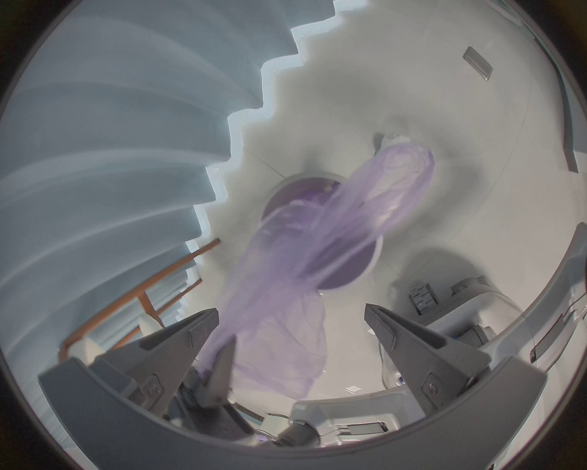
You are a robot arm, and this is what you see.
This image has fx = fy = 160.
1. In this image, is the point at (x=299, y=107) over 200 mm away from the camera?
Yes.
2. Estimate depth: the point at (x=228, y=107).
379 mm.
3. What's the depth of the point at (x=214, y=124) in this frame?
388 mm.
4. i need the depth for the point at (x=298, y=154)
453 mm.
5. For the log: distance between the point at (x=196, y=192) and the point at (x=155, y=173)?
155 mm.
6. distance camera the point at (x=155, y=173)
347 mm.
